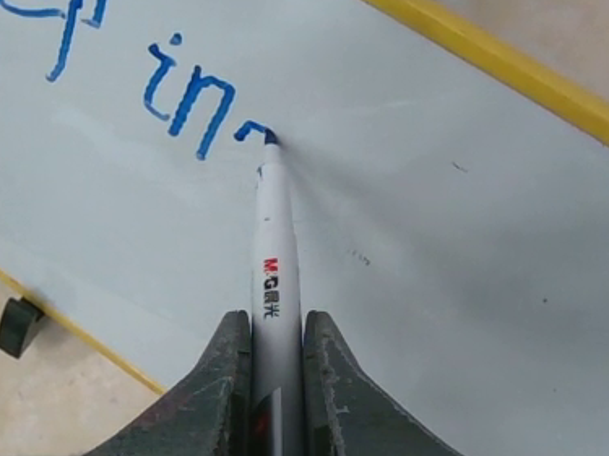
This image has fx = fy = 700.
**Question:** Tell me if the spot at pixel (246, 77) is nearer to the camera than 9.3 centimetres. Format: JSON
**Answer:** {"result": false}

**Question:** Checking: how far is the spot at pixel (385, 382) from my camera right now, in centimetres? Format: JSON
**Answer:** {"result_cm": 21.7}

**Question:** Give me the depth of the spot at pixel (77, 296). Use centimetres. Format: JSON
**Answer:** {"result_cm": 28.8}

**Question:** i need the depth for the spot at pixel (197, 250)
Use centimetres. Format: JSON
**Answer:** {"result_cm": 22.8}

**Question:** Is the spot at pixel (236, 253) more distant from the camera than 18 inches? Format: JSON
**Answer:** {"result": false}

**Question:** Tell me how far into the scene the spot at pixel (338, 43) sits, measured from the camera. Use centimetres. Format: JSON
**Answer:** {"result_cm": 15.6}

